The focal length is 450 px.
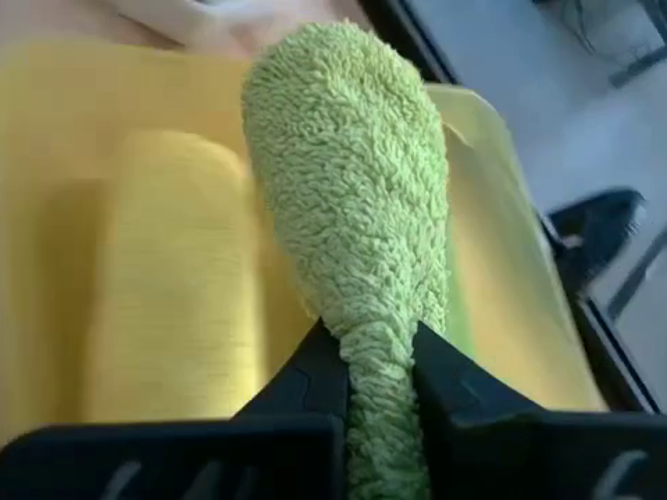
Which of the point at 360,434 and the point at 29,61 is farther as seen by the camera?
the point at 29,61

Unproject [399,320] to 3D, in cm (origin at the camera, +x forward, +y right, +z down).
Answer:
(8.5, 1.2, 1.3)

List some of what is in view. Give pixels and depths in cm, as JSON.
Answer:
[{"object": "rolled green towel", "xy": [353, 195], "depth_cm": 9.4}, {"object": "basket", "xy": [27, 250], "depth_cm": 14.0}, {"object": "yellow roll", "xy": [173, 278], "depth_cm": 13.4}]

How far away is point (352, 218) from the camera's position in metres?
0.09

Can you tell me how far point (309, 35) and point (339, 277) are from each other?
0.194 ft

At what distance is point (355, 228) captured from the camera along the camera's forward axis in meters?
0.09

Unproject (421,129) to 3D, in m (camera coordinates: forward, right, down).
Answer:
(0.110, 0.021, -0.029)

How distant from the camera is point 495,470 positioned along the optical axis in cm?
4.5

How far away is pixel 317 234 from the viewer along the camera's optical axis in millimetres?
93

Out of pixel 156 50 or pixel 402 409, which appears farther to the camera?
pixel 156 50

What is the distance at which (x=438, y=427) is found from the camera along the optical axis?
0.198ft

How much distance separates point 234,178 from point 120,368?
0.07 meters

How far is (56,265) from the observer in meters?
0.14

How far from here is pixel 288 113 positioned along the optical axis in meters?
0.10

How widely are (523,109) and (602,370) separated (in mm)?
1813

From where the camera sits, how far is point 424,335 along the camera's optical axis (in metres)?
0.09

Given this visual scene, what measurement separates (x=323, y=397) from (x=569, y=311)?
23.7cm

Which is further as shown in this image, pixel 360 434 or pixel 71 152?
pixel 71 152
